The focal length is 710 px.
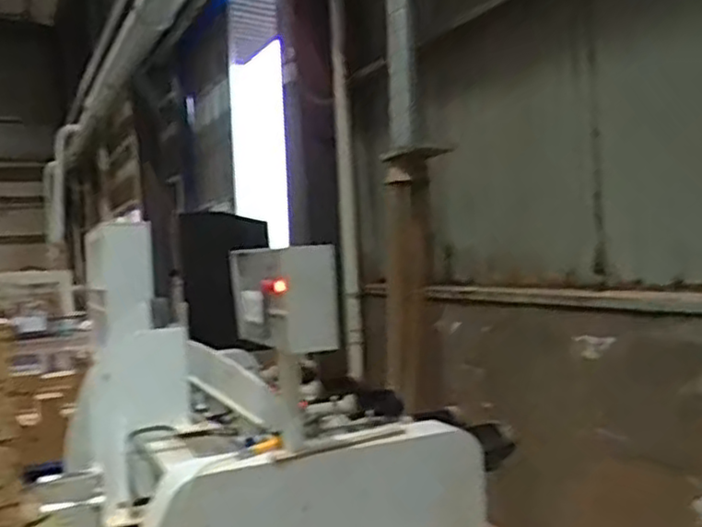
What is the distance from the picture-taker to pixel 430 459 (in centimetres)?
187.4

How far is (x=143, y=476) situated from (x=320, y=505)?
983mm

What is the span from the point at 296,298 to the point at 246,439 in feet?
3.142

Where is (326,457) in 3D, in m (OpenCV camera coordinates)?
(-0.063, 0.497, 1.806)

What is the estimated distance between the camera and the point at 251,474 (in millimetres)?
1785

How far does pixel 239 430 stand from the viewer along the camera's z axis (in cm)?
247.9

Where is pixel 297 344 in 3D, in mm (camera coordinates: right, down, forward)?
(-130, 195, 1707)

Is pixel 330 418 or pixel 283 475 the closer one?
pixel 283 475

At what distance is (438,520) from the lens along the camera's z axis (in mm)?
1960

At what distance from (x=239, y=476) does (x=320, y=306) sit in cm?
49.5

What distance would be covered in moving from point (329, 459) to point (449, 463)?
0.339 meters

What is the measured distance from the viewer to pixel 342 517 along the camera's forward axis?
6.159 ft

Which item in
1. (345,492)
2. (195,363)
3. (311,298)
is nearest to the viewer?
(311,298)

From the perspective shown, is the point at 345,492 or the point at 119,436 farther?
the point at 119,436

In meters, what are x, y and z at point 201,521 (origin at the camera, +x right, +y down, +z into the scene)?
(-0.377, 0.648, 1.776)

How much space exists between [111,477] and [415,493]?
4.310 feet

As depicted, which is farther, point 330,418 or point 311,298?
point 330,418

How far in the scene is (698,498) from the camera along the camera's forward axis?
257.0cm

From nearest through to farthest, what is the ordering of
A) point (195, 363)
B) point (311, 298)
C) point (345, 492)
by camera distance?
point (311, 298), point (345, 492), point (195, 363)

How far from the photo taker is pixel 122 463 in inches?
101.73

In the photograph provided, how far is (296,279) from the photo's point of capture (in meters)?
1.656

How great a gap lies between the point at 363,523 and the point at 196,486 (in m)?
0.467

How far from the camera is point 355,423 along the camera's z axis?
2357 mm
